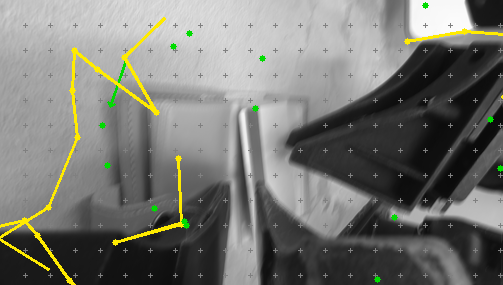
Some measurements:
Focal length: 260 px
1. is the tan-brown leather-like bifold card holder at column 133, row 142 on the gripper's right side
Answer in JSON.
{"value": false}
